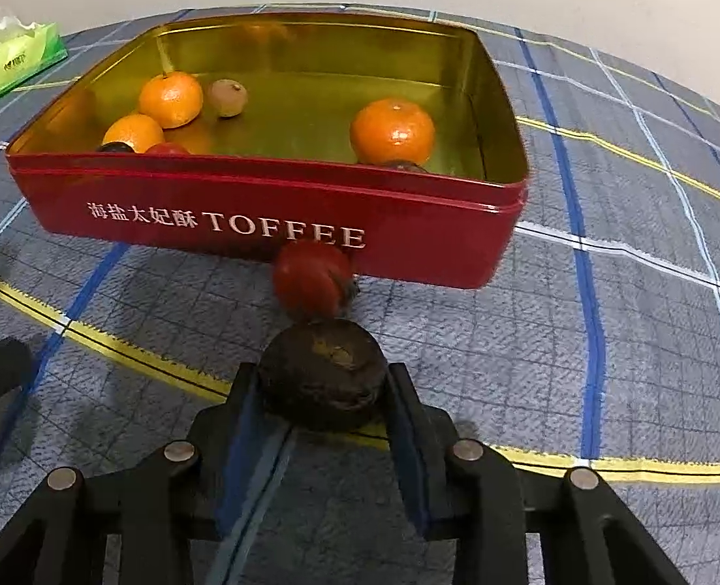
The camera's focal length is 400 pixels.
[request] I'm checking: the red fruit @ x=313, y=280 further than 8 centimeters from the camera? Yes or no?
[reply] Yes
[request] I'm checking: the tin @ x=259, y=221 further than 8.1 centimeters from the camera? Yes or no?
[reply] Yes
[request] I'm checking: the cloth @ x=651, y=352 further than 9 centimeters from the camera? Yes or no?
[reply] Yes
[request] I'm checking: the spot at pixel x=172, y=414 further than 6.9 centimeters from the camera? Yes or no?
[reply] Yes
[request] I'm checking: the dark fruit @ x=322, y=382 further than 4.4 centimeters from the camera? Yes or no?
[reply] Yes
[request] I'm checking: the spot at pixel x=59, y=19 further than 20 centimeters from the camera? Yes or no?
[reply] Yes
